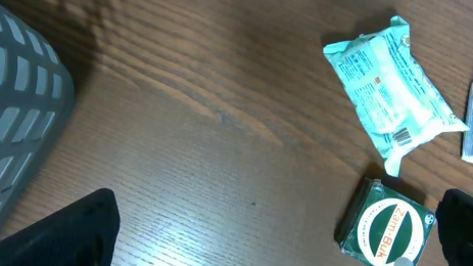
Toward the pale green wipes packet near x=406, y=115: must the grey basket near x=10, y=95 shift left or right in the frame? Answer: Right.
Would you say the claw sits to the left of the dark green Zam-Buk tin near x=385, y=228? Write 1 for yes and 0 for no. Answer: 1
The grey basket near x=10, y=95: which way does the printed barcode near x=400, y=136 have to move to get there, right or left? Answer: Left.
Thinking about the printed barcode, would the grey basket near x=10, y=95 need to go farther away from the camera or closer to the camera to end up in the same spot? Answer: Farther.
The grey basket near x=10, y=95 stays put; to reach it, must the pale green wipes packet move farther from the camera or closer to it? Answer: Closer.
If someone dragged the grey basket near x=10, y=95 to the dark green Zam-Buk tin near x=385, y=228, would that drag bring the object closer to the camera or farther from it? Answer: Farther.
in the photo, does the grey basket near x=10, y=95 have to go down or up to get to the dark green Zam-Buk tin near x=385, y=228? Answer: Down.
